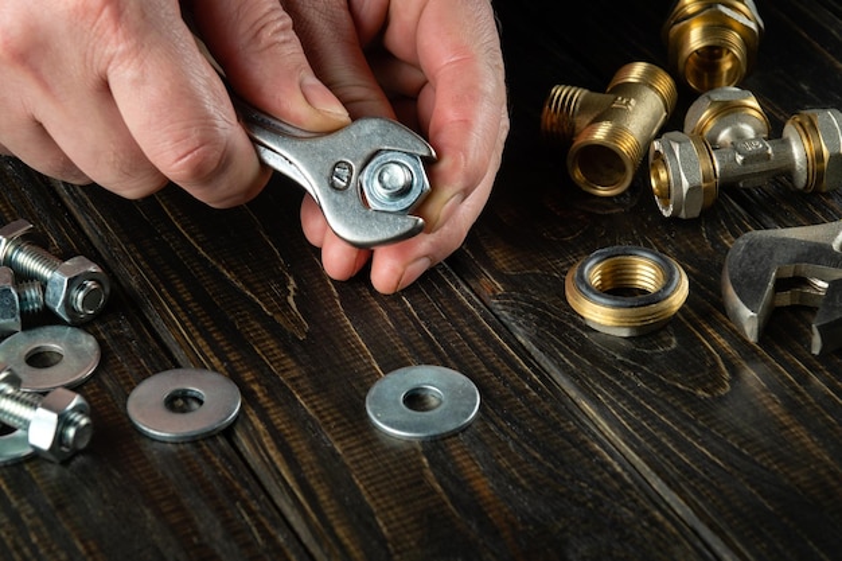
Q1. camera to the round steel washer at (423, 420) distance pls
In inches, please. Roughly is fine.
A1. About 21 inches

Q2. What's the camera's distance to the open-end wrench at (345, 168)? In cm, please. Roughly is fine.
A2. About 54 centimetres

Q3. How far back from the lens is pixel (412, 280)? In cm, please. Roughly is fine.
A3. About 57 centimetres

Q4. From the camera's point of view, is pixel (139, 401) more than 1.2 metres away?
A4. No

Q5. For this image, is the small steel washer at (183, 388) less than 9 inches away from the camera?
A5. No

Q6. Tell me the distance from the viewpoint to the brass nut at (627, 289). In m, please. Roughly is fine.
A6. About 0.58 metres

